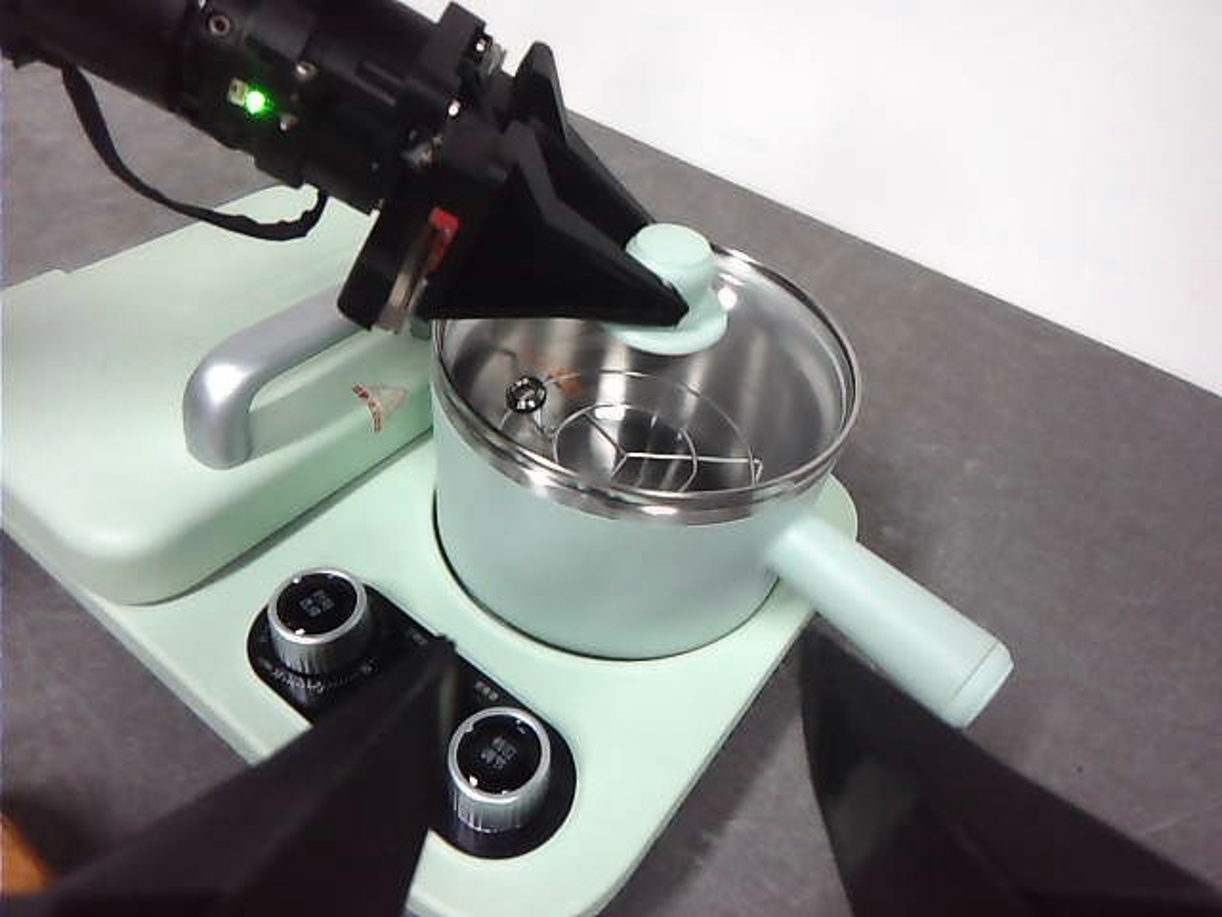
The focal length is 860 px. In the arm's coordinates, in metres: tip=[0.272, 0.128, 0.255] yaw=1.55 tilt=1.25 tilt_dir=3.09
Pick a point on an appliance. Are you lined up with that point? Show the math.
Appliance: at (115, 516)
Going straight down, the gripper lands: below the image
Error right in the image ≈ -0.168 m
Error up in the image ≈ 0.144 m
Image right, in the arm's axes = (cos(yaw), sin(yaw)) = (cos(1.55), sin(1.55)) = (0.021, 1.000)
Image up, in the arm's axes = (-sin(yaw), cos(yaw)) = (-1.000, 0.021)
Move = error right × image right + error up × image up = -0.168 × (0.021, 1.000) + 0.144 × (-1.000, 0.021) = (-0.148, -0.165) m
New position = tip + move = (0.272, 0.128) + (-0.148, -0.165) = (0.124, -0.037) m
Length of the move = √((-0.148)² + (-0.165)²) = 0.222 m
Lined up (within 0.02 m)? 0.222 ≥ 0.02, so no
